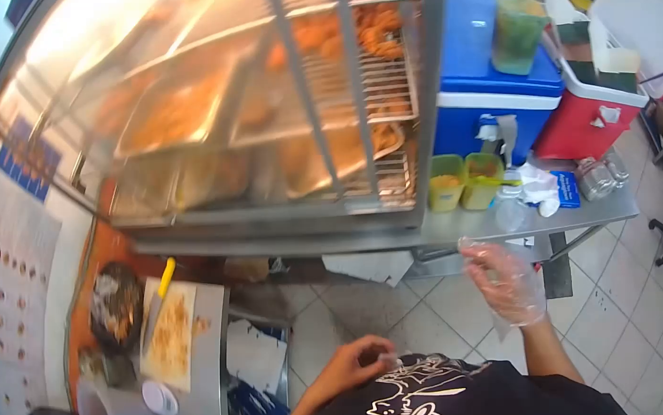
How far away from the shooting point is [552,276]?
121.9cm

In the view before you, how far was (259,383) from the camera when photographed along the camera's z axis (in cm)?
122.4

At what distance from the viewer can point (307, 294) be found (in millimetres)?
1562

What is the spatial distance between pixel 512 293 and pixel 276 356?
4.049 feet

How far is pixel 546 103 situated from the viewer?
468 mm

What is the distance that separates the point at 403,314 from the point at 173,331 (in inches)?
42.57

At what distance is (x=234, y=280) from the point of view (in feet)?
4.89

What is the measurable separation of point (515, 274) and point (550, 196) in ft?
1.63

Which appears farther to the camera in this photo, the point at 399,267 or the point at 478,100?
the point at 399,267

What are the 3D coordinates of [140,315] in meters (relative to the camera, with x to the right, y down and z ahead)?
(-0.684, 0.373, 0.808)

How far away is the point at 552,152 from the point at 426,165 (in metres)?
0.55

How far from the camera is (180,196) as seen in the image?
2.443 feet

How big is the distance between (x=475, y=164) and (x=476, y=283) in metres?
0.42

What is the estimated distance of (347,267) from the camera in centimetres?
138.5

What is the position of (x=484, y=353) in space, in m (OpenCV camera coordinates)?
(0.709, 0.722, 1.146)

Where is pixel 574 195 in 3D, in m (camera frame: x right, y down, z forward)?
(0.729, -0.032, 0.660)

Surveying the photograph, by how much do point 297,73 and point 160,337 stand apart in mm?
885

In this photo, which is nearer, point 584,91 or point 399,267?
point 584,91

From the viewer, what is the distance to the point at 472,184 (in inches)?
25.70

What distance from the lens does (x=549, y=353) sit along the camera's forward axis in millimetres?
292
